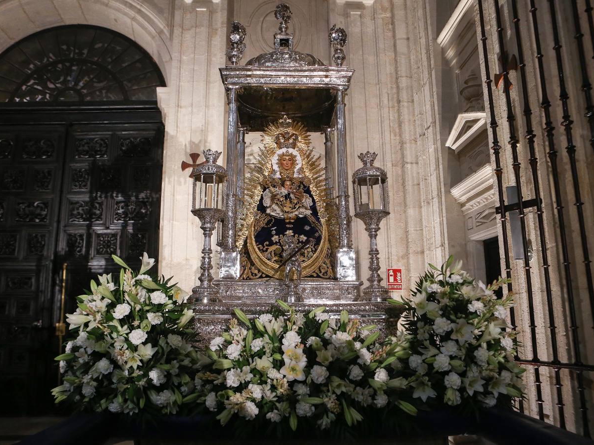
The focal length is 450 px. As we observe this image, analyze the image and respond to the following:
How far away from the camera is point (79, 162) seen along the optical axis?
5798 mm

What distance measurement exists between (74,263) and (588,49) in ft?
18.3

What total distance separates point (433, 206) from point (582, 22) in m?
1.98

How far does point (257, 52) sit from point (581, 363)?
187 inches

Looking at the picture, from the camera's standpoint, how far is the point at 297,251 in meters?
3.01

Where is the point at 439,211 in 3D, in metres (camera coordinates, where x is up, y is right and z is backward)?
(0.11, 1.40, -4.43)

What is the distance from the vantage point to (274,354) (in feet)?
6.24

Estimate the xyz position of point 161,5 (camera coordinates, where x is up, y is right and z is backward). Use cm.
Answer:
(270, -169, -553)

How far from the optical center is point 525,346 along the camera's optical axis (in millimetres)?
3173

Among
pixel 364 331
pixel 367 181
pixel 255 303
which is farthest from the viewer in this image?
pixel 367 181

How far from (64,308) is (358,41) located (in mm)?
4798

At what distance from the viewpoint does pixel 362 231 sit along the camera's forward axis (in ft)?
15.5

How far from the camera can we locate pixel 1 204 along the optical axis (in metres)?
5.70

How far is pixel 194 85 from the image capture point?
5036 millimetres

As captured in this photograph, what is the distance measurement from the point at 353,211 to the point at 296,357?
3234 mm

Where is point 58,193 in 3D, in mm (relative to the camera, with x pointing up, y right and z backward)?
(375, -3094, -5728)

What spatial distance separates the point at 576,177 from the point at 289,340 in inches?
73.8

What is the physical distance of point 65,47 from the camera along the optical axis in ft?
20.4

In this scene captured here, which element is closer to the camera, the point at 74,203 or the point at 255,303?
the point at 255,303

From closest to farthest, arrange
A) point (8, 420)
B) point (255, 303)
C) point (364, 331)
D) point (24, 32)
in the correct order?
1. point (364, 331)
2. point (255, 303)
3. point (8, 420)
4. point (24, 32)

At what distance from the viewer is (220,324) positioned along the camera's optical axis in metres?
2.59

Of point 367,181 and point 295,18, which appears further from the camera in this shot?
point 295,18

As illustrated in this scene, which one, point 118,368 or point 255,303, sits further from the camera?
point 255,303
